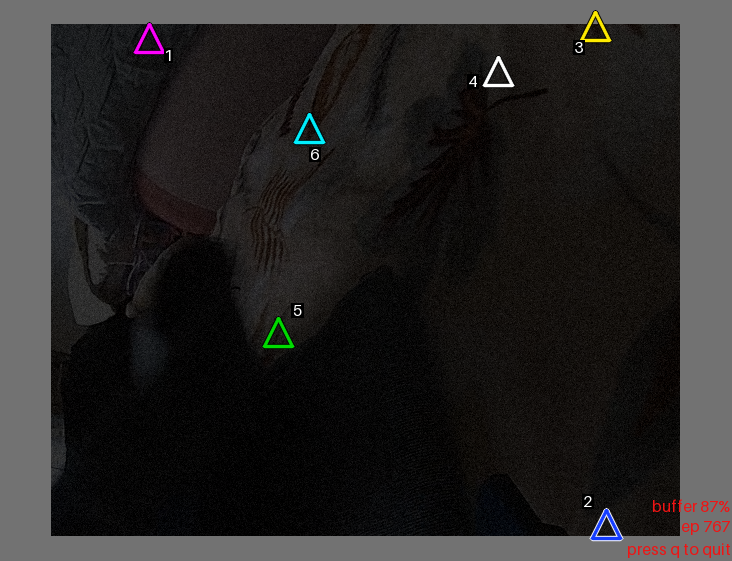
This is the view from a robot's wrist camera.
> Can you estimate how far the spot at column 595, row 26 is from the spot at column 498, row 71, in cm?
About 6.5cm.
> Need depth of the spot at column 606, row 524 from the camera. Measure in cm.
Roughly 10.9cm from the viewpoint.
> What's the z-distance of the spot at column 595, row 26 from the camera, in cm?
Somewhere near 18.1cm.
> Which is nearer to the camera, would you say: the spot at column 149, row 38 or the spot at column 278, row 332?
That would be the spot at column 278, row 332.
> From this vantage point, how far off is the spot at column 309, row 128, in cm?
Maybe 45.2cm.
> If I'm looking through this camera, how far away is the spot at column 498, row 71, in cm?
It's 23.1cm away.
